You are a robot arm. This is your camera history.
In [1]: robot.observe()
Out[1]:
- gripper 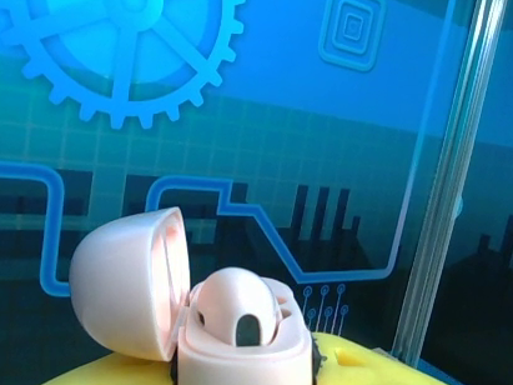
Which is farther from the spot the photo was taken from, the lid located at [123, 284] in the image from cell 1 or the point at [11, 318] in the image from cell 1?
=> point at [11, 318] in the image from cell 1
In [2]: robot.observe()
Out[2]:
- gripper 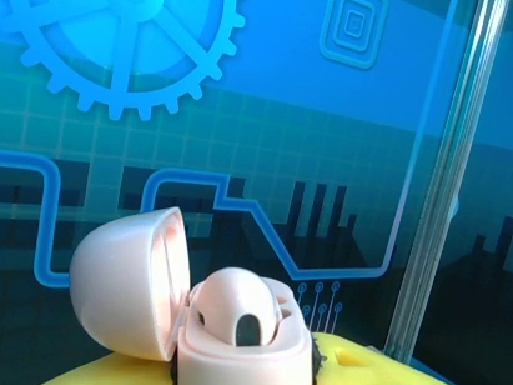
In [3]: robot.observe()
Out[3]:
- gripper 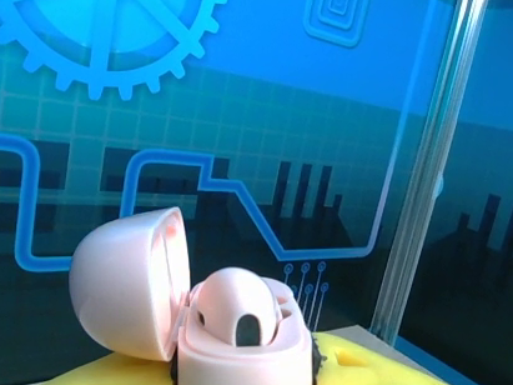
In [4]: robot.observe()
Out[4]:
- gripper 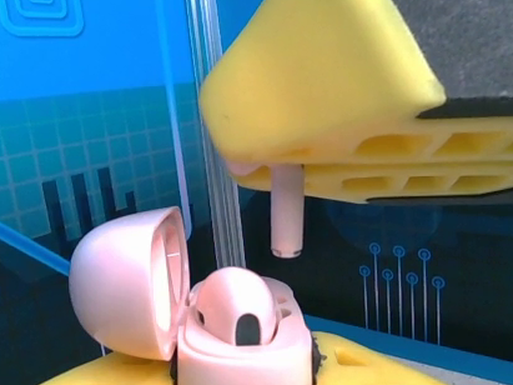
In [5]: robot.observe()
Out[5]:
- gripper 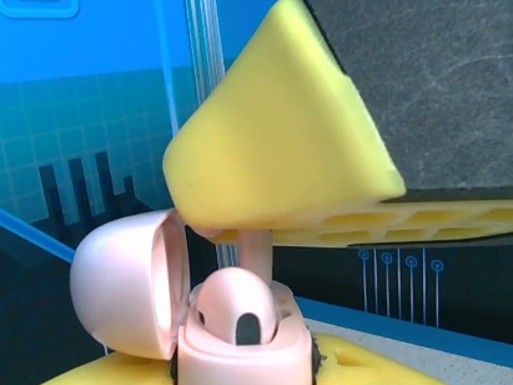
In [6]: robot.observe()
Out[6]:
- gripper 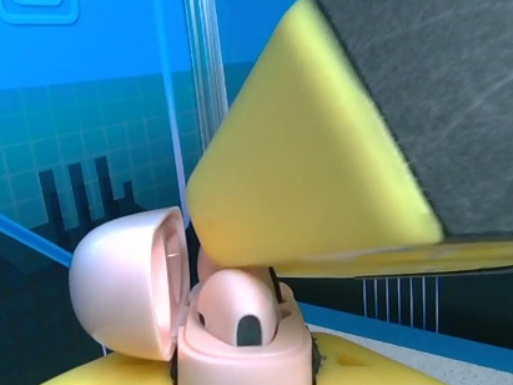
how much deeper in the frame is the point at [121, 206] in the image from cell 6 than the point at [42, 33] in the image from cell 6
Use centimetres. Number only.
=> 11.6
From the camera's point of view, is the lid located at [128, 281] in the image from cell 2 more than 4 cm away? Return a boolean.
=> True
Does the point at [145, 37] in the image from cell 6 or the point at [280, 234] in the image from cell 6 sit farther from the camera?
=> point at [145, 37] in the image from cell 6
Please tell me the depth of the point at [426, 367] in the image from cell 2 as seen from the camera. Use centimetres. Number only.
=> 90.3
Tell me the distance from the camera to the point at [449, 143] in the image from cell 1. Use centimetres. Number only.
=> 87.3
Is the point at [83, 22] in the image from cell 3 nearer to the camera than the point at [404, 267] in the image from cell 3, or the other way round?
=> point at [83, 22] in the image from cell 3
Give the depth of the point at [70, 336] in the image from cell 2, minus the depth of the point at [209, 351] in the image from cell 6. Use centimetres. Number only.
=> 51.7
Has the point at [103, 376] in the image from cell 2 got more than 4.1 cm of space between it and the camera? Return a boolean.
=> True
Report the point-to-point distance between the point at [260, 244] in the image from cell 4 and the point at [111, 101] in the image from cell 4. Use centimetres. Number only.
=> 35.6
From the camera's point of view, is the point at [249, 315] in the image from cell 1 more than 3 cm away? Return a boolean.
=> True
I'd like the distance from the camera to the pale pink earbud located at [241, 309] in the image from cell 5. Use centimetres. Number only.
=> 6.9
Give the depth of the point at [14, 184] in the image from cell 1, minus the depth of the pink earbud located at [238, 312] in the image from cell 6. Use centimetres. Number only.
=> 43.8
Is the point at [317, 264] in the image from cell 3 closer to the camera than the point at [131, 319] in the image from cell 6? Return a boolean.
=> False
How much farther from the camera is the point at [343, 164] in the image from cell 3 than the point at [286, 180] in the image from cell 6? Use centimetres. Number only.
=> 72.8
